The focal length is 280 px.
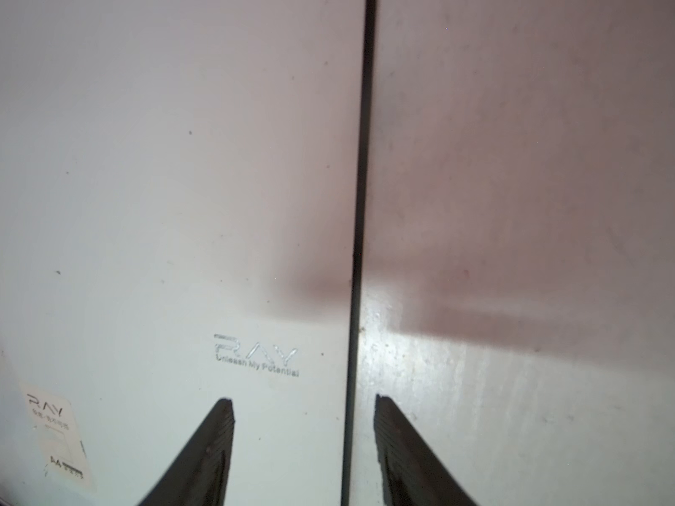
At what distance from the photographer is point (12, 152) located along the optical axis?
5.26 inches

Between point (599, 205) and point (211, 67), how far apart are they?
0.435ft

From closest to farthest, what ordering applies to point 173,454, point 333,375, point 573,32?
point 573,32 → point 333,375 → point 173,454

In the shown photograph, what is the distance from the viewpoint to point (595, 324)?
0.102 m

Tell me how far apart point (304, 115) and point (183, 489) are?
10.4cm

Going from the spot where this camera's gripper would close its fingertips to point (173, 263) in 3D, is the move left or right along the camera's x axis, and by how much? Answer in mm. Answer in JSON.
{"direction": "left", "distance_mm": 67}

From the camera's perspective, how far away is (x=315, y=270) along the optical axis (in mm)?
117

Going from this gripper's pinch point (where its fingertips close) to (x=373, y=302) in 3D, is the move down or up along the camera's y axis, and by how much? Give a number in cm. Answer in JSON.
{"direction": "up", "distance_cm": 3.2}

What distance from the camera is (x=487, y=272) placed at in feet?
0.341

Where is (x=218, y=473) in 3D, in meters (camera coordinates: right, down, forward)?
(-0.033, 0.058, 0.076)

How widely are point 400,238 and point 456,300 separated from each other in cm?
2.9

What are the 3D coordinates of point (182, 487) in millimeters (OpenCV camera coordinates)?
(-33, 47, 57)

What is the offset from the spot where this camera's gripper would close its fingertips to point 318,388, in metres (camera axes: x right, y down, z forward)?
(0.004, 0.009, 0.040)

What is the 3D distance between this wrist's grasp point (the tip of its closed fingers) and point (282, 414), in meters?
0.059

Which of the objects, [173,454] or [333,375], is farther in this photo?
[173,454]

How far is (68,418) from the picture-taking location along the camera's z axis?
0.197 meters

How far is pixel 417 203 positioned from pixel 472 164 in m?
0.019

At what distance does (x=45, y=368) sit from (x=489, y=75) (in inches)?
12.05

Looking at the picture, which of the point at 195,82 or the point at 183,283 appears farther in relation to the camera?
the point at 183,283

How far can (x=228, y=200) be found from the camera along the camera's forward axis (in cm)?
11.5

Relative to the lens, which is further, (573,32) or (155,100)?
(155,100)

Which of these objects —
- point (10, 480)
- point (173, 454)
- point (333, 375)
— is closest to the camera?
point (333, 375)

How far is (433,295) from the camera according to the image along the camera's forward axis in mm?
110

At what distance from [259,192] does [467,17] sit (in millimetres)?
82

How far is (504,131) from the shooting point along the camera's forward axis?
91mm

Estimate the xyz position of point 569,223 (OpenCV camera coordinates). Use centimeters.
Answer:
(6.8, -0.8, 9.5)

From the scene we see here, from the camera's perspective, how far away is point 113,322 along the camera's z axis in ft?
0.495
